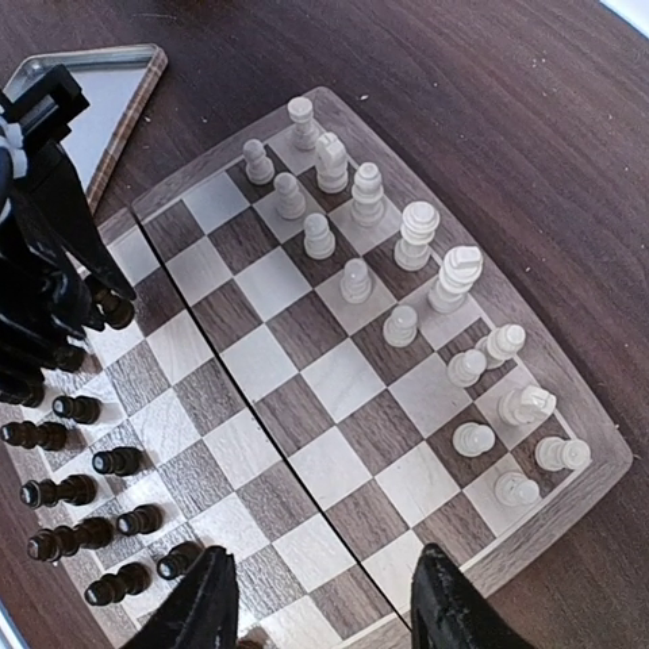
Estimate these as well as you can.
the board @ 261,391 vs the dark pawn @ 75,490 closer to fingers = board
